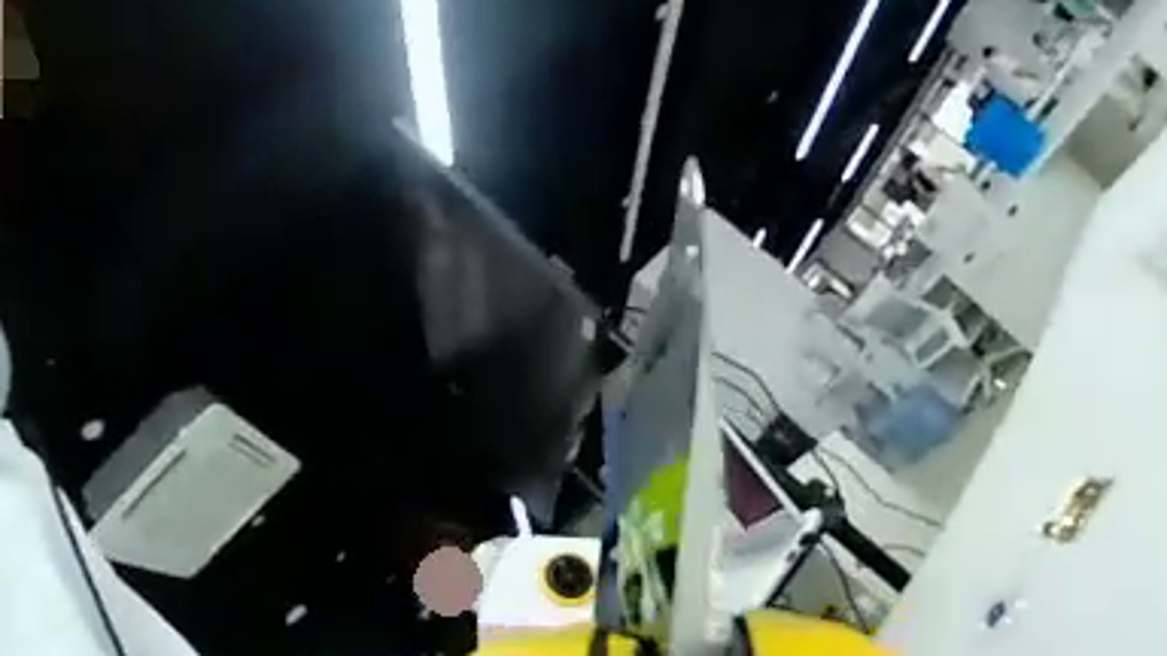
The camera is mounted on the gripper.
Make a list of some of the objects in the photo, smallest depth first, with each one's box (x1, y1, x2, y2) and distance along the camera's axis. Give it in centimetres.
1. small gold metal part: [1039, 477, 1112, 544], 42.9 cm
2. laptop: [714, 425, 827, 613], 78.4 cm
3. small blue object: [963, 97, 1045, 176], 258.0 cm
4. white chair: [842, 276, 972, 374], 343.1 cm

